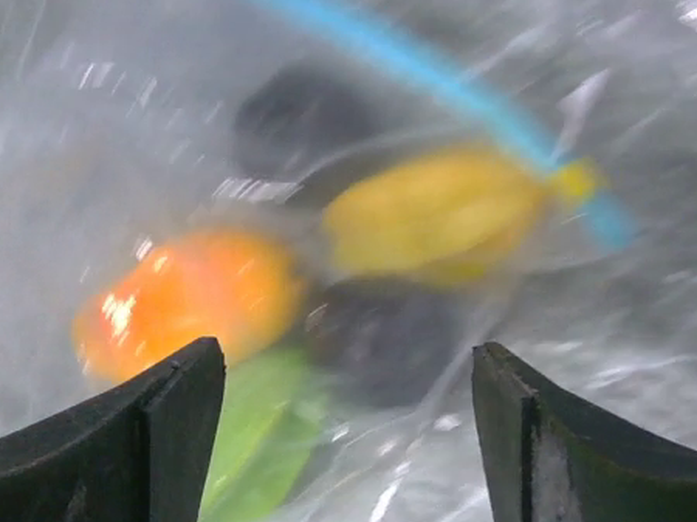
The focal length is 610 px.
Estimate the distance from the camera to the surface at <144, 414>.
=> About 3.9 inches.
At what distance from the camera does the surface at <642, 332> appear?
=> Close to 10.3 inches.
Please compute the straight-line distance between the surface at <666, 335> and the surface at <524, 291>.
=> Roughly 2.5 inches.
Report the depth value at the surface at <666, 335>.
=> 10.2 inches.
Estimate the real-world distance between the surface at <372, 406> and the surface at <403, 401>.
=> That's roughly 0.6 inches.
